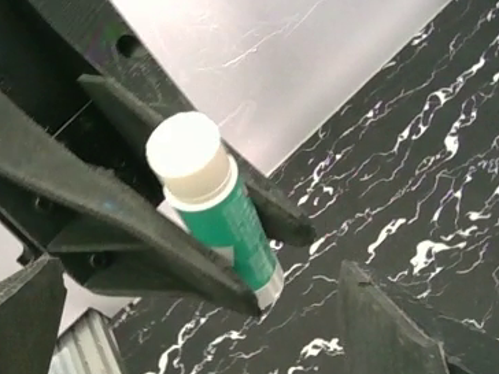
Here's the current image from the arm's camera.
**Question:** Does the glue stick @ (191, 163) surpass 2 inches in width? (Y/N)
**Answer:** N

